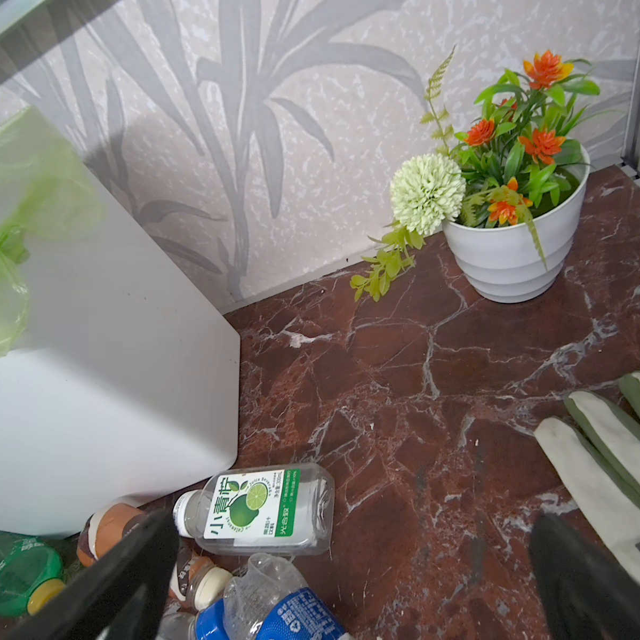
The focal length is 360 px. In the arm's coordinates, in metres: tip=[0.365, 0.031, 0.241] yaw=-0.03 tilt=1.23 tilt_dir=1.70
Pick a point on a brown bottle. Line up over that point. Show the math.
Brown bottle: at (199, 581)
Spot straight below the gripper: (477, 615)
Offset right in the image ≈ -0.228 m
Offset up in the image ≈ 0.030 m
Image right, in the arm's axes = (cos(yaw), sin(yaw)) = (cos(-0.03), sin(-0.03)) = (1.000, -0.030)
Image up, in the arm's axes = (-sin(yaw), cos(yaw)) = (0.030, 1.000)
Move = offset right × image right + offset up × image up = -0.228 × (1.000, -0.030) + 0.030 × (0.030, 1.000) = (-0.227, 0.037) m
Target = tip + move = (0.365, 0.031) + (-0.227, 0.037) = (0.138, 0.068) m
Distance to move = √((-0.227)² + 0.037²) = 0.230 m
Lined up already (within 0.02 m)? 0.230 ≥ 0.02, so no
